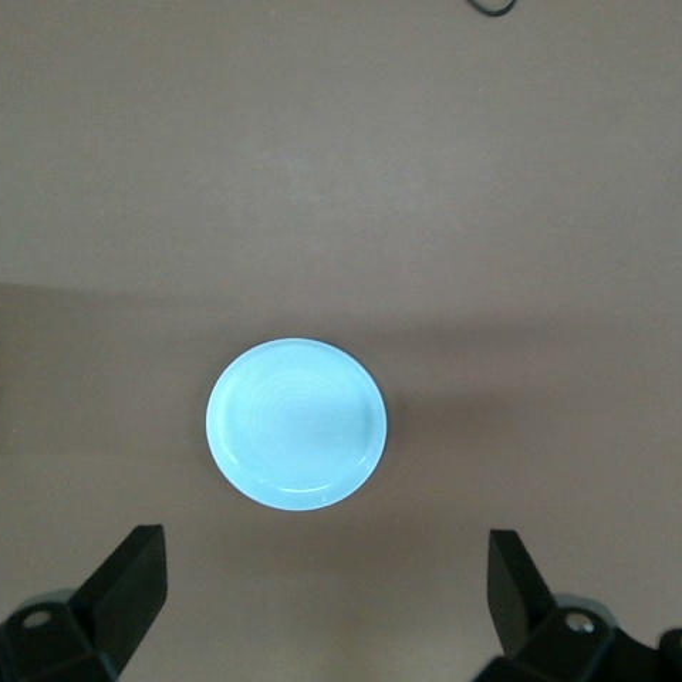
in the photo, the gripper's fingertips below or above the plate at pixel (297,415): Below.
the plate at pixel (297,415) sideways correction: Left by 6.1 cm.
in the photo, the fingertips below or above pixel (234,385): Below.
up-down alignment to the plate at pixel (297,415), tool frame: Down by 6.5 cm.
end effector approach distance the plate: 41.5 cm.
